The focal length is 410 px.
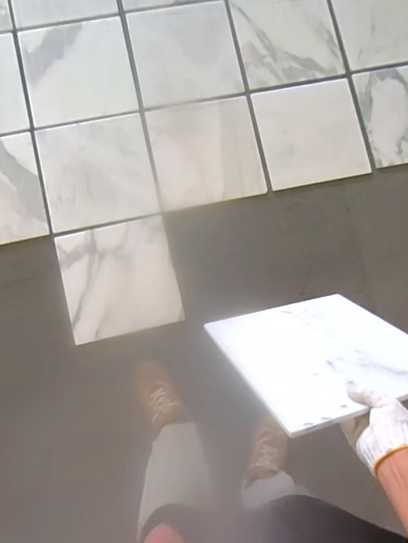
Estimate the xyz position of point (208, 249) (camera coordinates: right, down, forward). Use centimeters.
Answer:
(1.3, -6.2, 113.3)

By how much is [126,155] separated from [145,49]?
31.0 centimetres

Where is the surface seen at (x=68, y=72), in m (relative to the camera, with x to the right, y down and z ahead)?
(-0.378, -0.554, 1.128)

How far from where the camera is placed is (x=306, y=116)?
116.3 cm

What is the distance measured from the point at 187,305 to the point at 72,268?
0.322 m

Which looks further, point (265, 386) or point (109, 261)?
point (109, 261)

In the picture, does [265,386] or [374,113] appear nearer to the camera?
[265,386]

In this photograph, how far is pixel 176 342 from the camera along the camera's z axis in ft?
3.570

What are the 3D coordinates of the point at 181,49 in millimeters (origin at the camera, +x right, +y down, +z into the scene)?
(-65, -630, 1150)

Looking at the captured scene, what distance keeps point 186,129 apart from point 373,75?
1.894 feet

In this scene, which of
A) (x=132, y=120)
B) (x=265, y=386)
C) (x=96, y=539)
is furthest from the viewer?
(x=132, y=120)

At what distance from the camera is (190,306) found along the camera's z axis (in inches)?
43.57

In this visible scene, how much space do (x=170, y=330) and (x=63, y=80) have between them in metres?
0.751

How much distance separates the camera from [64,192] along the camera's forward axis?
1.094 meters

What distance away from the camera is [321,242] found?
4.083ft

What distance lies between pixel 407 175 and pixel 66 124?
1.020 m

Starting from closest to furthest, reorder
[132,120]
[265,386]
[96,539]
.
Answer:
[265,386], [96,539], [132,120]

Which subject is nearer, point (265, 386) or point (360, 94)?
point (265, 386)

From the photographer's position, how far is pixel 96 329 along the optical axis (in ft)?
3.546

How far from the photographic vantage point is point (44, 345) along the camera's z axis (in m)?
1.081

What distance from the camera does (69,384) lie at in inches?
42.37

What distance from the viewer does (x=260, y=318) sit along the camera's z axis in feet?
2.499

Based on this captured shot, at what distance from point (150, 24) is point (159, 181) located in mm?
455
